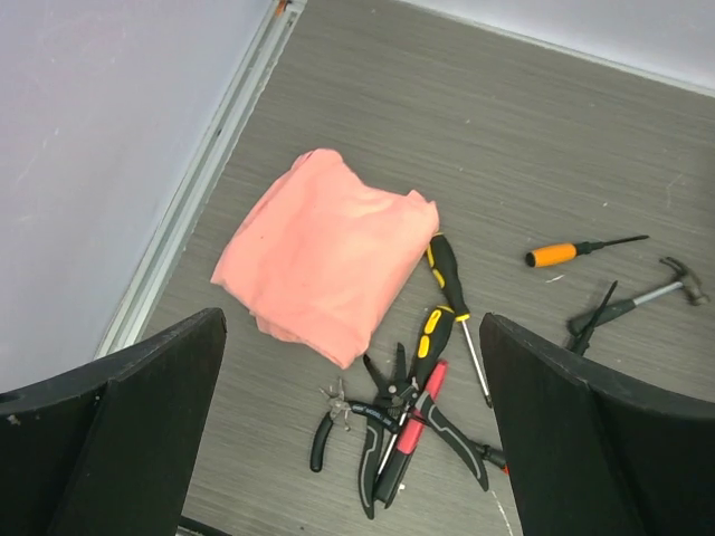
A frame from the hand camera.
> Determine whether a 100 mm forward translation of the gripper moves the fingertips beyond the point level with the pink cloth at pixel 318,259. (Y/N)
N
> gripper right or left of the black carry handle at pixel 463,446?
left
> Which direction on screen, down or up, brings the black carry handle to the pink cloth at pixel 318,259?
up
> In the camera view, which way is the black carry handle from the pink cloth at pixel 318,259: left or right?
right
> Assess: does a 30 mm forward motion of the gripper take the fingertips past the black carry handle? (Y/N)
N
